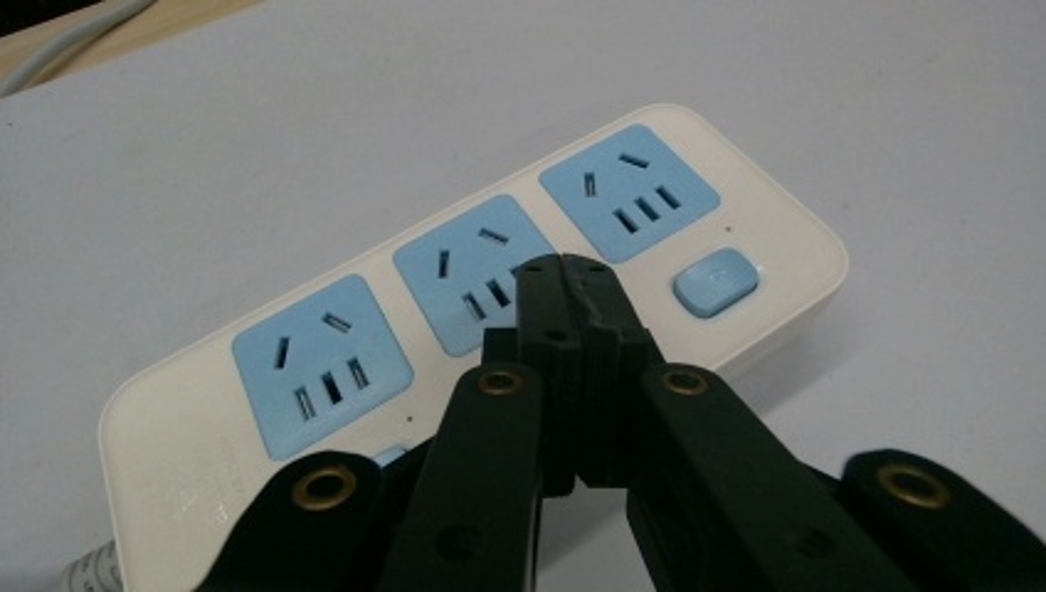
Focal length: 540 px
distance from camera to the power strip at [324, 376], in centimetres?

11.7 centimetres

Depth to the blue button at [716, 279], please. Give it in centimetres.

11.7 centimetres

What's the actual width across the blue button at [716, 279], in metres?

0.012 metres

